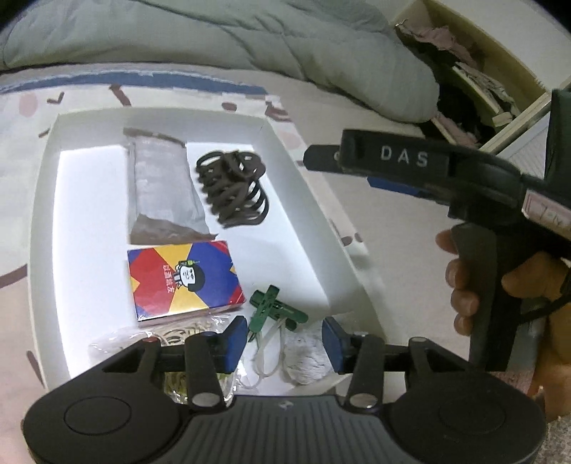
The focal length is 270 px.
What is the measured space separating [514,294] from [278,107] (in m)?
0.43

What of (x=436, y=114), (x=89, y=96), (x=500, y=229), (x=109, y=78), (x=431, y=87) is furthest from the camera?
(x=436, y=114)

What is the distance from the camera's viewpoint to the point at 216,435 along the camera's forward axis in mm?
49

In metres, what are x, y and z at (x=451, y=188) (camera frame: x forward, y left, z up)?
(0.087, -0.064, 0.029)

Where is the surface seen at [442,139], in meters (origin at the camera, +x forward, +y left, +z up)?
(0.924, -0.673, 0.531)

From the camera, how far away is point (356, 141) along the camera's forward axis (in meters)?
0.11

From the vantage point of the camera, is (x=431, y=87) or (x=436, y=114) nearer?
(x=431, y=87)

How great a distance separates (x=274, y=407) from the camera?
0.06 metres

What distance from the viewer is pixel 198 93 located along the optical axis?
1.069ft

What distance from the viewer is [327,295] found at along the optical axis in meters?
0.29

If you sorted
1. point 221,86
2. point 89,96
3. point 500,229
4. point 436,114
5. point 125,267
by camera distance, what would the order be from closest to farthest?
point 500,229 → point 125,267 → point 89,96 → point 221,86 → point 436,114

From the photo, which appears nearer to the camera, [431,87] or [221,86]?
[221,86]

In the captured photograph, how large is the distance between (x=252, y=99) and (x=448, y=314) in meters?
0.51

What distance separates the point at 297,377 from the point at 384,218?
34.4cm

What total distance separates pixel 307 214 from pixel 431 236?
380mm

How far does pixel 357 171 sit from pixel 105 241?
20.7cm

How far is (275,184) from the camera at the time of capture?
0.33 metres

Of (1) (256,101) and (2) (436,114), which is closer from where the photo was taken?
(1) (256,101)

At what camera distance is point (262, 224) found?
0.29m

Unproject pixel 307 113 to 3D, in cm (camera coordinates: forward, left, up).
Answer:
(50.7, -4.4, 31.7)

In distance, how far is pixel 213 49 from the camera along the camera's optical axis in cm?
40.2

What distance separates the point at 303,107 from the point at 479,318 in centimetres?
54.2

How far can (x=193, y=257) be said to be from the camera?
21.0cm
